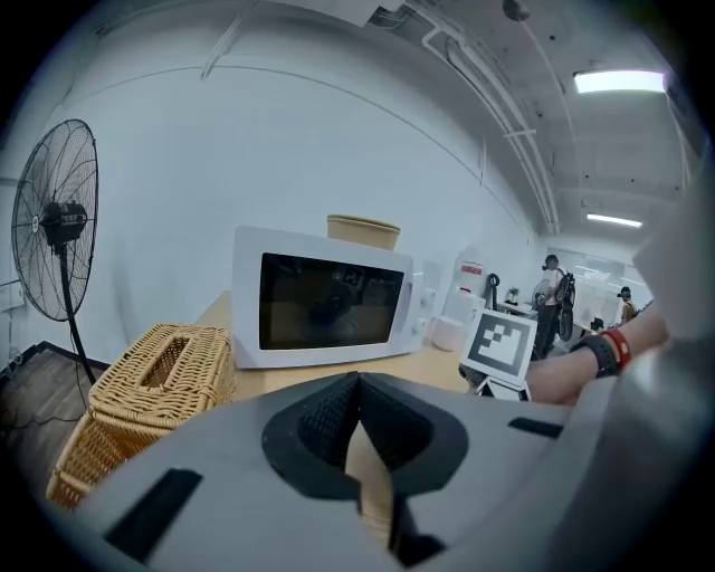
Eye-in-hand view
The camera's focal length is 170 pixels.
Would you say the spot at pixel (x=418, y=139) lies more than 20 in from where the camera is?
Yes.

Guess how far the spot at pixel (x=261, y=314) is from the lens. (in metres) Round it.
0.25 m.

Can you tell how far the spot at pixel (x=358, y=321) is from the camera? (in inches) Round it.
13 in.

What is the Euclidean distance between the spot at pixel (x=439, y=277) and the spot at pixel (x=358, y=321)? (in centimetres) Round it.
24 cm.

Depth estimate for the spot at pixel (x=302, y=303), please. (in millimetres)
276 mm.

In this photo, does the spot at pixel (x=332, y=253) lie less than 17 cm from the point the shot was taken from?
No.

